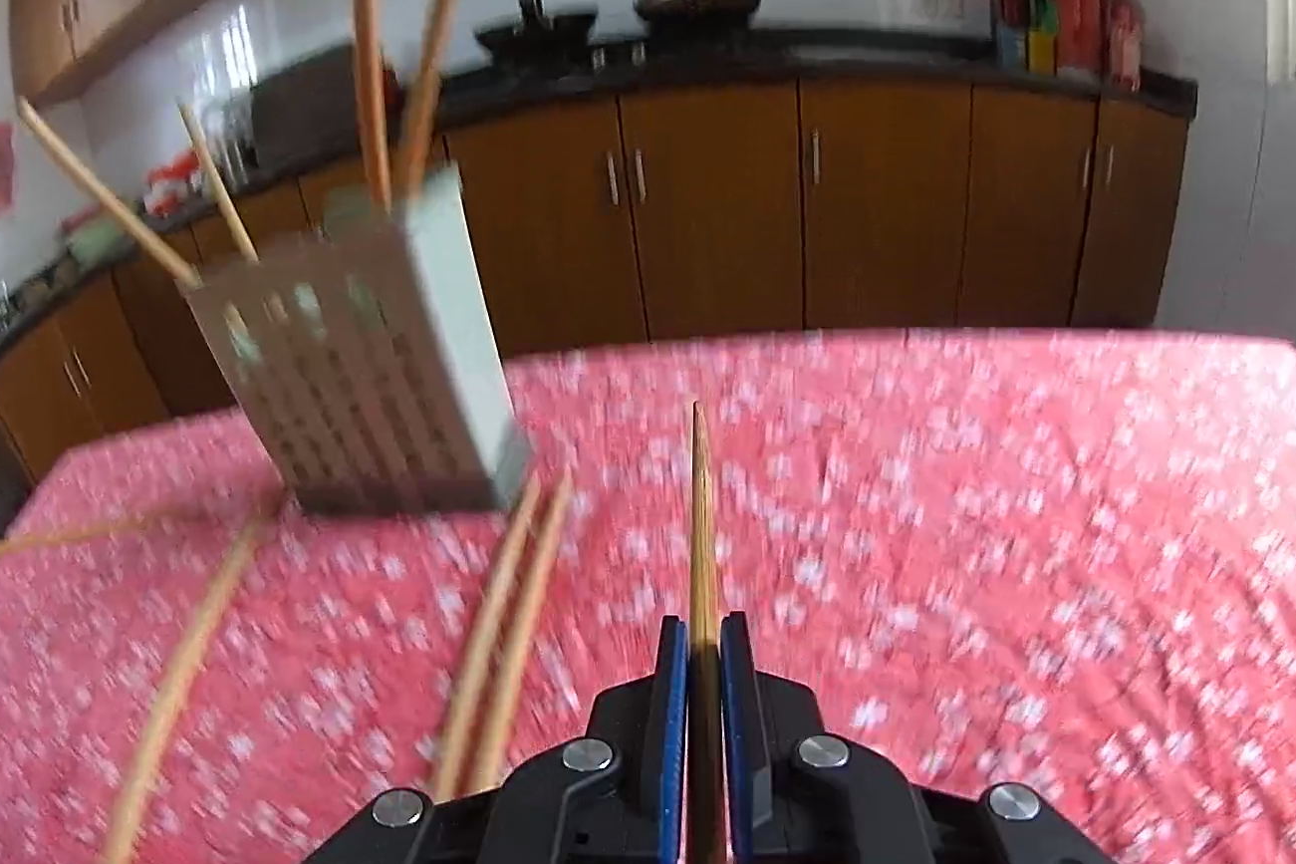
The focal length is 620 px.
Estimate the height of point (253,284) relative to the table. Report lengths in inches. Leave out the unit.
5.1
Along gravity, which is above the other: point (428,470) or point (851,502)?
point (428,470)
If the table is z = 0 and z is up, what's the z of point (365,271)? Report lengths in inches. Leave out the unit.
4.8
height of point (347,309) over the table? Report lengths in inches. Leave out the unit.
4.3
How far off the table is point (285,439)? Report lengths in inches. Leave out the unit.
1.9
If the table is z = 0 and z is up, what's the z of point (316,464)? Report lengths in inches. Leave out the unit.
1.3
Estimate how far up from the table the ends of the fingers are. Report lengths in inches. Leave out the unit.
2.6
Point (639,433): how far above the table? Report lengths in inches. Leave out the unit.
0.0
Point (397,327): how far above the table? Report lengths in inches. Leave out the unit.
3.8
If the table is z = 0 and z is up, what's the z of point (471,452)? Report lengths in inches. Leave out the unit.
1.3
